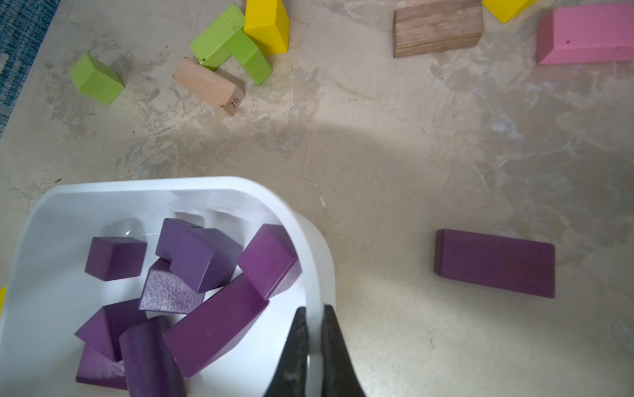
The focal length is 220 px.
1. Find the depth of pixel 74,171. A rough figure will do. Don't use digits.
two hundred fifty-six millimetres
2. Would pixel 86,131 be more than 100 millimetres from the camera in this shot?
yep
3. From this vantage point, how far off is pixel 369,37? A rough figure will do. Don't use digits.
one hundred ninety-four millimetres
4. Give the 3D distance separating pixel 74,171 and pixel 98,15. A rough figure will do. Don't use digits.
two hundred millimetres
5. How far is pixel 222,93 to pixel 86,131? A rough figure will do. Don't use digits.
one hundred ninety-five millimetres
